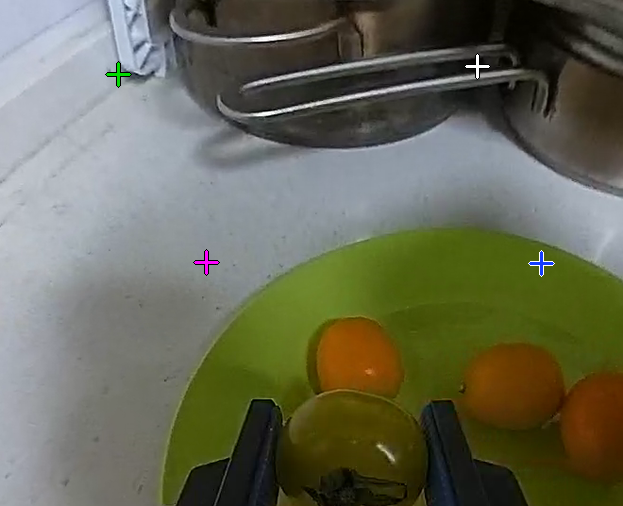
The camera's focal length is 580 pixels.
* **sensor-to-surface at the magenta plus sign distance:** 0.276m
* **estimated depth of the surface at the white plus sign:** 0.283m
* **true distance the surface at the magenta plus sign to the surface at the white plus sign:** 0.170m
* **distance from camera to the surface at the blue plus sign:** 0.244m
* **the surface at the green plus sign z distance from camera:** 0.375m
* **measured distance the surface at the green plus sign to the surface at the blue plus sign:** 0.299m
